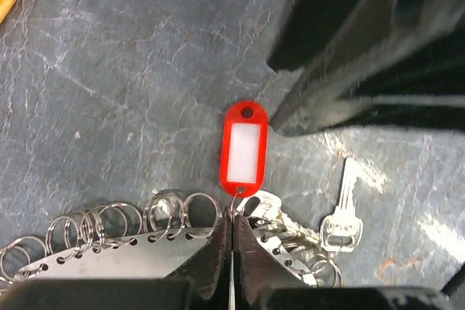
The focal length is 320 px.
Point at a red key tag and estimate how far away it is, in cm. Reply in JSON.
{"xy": [245, 131], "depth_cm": 15.4}
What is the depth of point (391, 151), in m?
0.17
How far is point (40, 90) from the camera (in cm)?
15.3
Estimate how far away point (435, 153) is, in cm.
17.5
